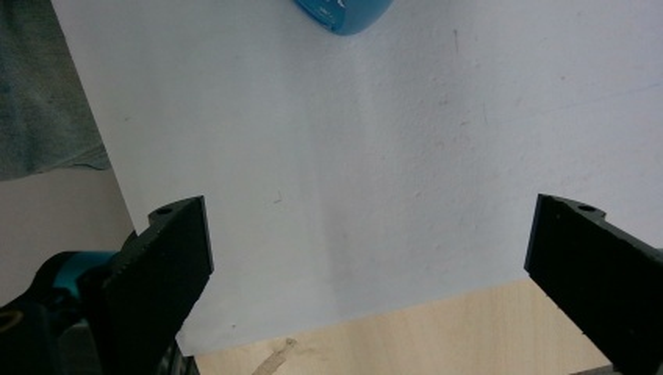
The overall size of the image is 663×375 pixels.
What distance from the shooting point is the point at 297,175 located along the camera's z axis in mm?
230

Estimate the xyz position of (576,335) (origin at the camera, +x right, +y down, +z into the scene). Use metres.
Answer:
(0.216, 0.131, 0.298)

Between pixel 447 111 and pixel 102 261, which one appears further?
pixel 447 111

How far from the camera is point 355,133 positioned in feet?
0.745

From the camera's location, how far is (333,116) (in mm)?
224

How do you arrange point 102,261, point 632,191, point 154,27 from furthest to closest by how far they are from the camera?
point 632,191, point 154,27, point 102,261

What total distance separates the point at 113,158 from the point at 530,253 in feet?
0.781

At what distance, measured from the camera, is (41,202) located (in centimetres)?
86.6

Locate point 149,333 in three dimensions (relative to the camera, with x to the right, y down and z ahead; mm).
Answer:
(-38, 31, 70)

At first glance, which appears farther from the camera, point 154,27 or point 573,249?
point 154,27

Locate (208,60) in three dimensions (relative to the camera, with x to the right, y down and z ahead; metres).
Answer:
(-0.077, -0.079, 0.212)

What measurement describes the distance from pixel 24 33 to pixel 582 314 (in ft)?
1.198

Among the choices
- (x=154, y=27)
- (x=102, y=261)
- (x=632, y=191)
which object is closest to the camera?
(x=102, y=261)

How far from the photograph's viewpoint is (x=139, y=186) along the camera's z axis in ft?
0.737

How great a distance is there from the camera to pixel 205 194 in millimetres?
229

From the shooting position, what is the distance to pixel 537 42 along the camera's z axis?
22.4 centimetres

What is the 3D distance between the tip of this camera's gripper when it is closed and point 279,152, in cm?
12.5

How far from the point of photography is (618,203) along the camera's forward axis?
0.251 meters

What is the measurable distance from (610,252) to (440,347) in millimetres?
251

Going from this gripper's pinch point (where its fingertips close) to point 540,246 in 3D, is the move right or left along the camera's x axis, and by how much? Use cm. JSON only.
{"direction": "right", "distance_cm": 5.0}

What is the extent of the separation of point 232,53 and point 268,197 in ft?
0.311

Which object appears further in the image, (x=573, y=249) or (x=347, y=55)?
(x=347, y=55)

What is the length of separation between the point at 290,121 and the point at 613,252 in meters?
0.183

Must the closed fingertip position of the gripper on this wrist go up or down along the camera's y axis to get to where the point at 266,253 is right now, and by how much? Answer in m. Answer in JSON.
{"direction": "down", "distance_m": 0.041}

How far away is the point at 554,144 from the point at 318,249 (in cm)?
18.2

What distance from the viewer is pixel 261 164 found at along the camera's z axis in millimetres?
227

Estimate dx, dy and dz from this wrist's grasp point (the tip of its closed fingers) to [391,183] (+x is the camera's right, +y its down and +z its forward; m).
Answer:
(0.033, -0.009, 0.123)
